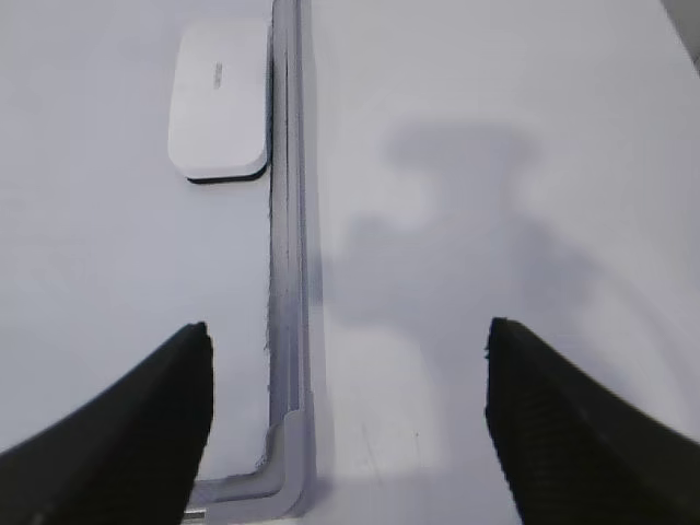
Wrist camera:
(1) In three-dimensional space, how far apart are point (424, 500) and point (141, 254)?
Solution: 8.6 inches
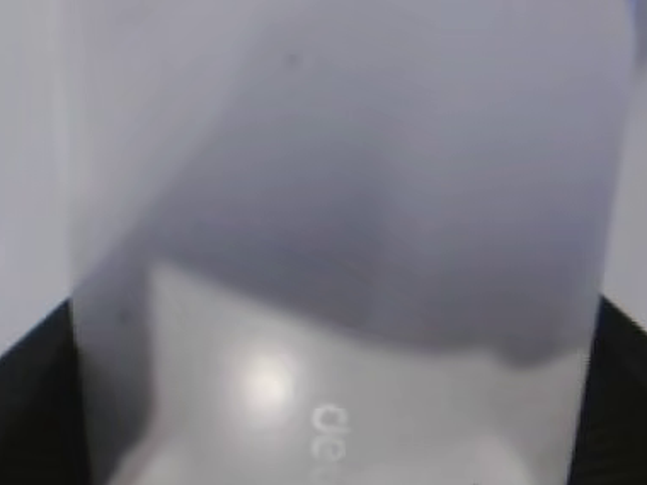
(2) In three-dimensional space, how far apart are point (166, 108) and point (186, 383)?
Solution: 1.3 inches
